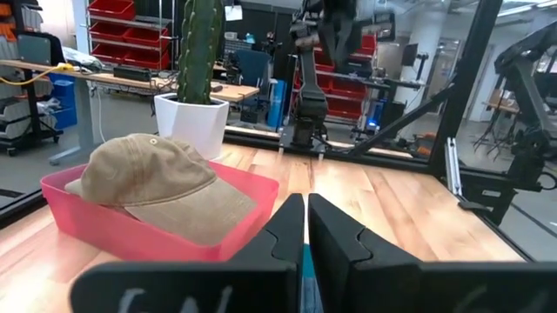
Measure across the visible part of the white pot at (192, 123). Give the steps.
Real span ≈ 13.1 cm
Opposite edges: (157, 121), (223, 130)
Apparent span = √((223 - 157)² + (130 - 121)²) = 67 px
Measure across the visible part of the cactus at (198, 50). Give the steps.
Real span ≈ 6.7 cm
Opposite edges: (181, 49), (218, 53)
Apparent span = √((218 - 181)² + (53 - 49)²) = 37 px
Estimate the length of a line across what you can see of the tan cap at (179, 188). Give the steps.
Real span ≈ 18.6 cm
Opposite edges: (90, 154), (246, 215)
Apparent span = √((246 - 90)² + (215 - 154)²) = 168 px
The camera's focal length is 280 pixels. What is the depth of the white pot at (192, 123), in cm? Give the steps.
Depth = focal length × real span / apparent span = 280 × 13.1 / 67 = 54.7 cm
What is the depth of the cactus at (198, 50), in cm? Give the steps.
Depth = focal length × real span / apparent span = 280 × 6.7 / 37 = 50.7 cm
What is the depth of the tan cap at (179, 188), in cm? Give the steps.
Depth = focal length × real span / apparent span = 280 × 18.6 / 168 = 31.0 cm
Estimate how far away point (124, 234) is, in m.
0.31
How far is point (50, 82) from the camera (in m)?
3.00
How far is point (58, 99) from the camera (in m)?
3.34
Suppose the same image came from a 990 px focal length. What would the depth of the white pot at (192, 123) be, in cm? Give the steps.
Depth = focal length × real span / apparent span = 990 × 13.1 / 67 = 193.6 cm
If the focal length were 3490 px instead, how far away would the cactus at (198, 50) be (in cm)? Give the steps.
Depth = focal length × real span / apparent span = 3490 × 6.7 / 37 = 632.0 cm
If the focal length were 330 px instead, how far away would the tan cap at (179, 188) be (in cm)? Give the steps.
Depth = focal length × real span / apparent span = 330 × 18.6 / 168 = 36.5 cm
